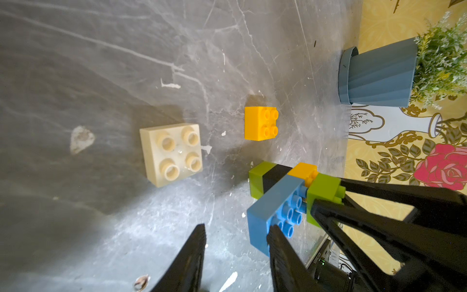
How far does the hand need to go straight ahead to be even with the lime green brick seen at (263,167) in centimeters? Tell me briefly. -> Still 9.2 cm.
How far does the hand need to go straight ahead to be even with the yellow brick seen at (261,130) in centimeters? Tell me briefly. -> Still 8.5 cm.
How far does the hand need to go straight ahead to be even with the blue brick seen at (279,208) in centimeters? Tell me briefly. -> Still 2.7 cm.
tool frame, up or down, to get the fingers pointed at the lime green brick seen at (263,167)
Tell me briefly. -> Shift down.
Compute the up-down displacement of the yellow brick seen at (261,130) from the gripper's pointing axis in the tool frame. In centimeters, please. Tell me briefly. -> You need 2.6 cm up.
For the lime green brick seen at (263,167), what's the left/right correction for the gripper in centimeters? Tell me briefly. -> I'd say 3.3 cm right.
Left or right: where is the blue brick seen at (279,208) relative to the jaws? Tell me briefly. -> Easy: right.
